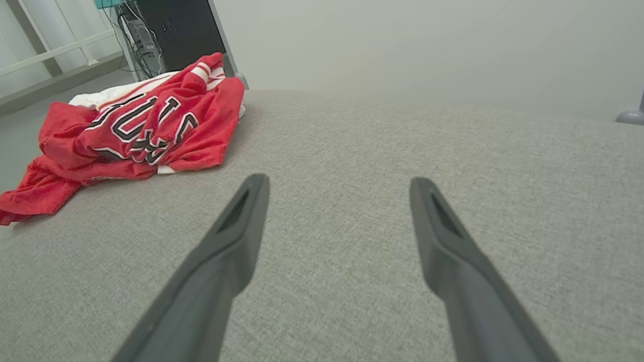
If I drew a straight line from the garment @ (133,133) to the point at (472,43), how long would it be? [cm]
About 53.4 centimetres

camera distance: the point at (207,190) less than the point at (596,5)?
Yep

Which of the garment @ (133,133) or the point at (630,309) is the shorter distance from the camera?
The point at (630,309)

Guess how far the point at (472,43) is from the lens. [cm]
About 58.8 centimetres

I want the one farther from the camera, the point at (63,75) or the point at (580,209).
The point at (63,75)

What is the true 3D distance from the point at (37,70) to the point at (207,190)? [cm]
About 294.3 centimetres

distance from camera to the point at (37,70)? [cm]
About 247.9 centimetres

